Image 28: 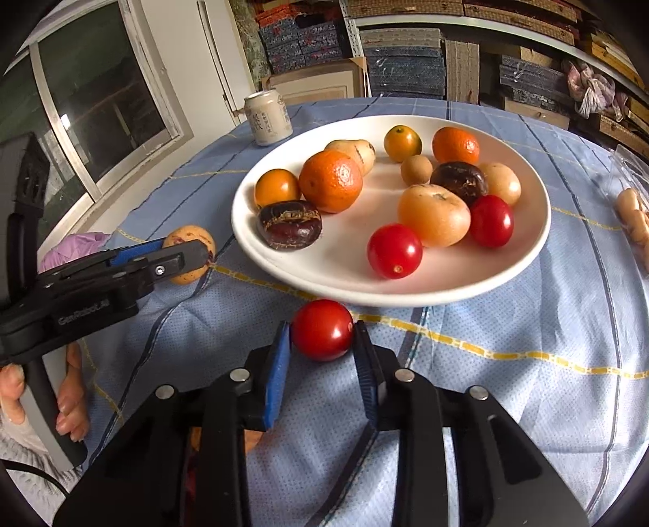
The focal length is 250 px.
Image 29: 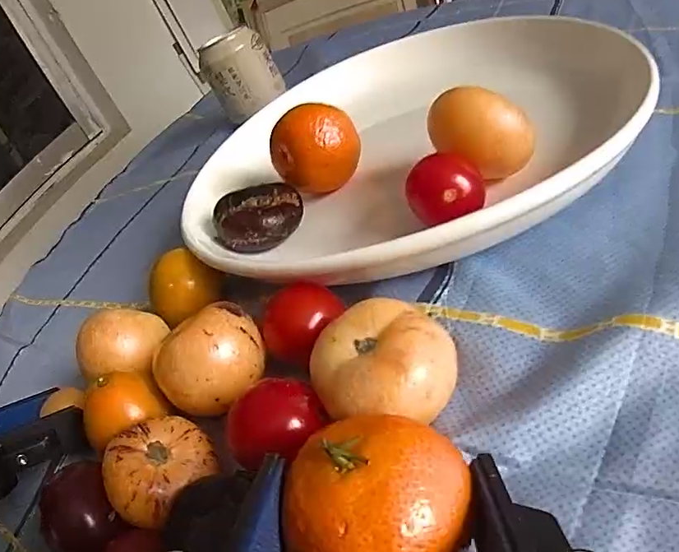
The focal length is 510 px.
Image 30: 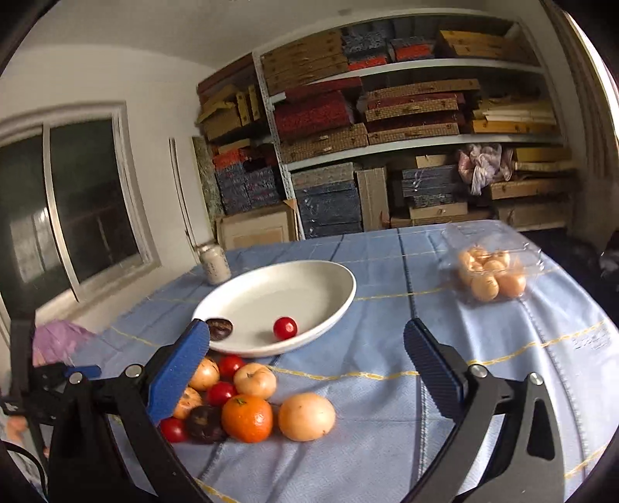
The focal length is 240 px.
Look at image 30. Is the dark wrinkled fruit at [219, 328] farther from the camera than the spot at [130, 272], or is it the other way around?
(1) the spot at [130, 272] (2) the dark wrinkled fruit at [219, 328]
(1) the spot at [130, 272]
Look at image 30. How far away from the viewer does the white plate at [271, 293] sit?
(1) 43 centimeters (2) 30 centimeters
(1) 43 centimeters
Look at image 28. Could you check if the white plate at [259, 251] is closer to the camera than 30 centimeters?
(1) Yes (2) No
(1) Yes
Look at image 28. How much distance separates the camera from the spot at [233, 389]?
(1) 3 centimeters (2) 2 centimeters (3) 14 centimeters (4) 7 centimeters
(4) 7 centimeters
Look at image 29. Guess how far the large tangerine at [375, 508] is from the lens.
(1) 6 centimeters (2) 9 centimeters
(2) 9 centimeters
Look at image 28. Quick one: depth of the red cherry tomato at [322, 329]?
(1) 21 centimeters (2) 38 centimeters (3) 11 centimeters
(3) 11 centimeters
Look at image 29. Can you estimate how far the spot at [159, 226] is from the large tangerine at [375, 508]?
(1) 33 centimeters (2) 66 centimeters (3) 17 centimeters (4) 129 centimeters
(1) 33 centimeters
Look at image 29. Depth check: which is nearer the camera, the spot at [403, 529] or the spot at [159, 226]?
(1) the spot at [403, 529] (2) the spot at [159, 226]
(1) the spot at [403, 529]
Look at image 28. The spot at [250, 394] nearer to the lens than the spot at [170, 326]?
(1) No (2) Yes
(2) Yes
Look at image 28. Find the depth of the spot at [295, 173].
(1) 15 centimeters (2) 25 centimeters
(2) 25 centimeters
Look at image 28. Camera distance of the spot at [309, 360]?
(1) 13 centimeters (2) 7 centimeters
(1) 13 centimeters
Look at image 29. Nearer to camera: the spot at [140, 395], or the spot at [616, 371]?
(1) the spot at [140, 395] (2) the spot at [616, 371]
(2) the spot at [616, 371]
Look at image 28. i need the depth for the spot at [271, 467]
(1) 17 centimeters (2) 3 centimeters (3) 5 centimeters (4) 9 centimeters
(4) 9 centimeters
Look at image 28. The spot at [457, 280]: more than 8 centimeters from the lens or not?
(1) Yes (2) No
(1) Yes
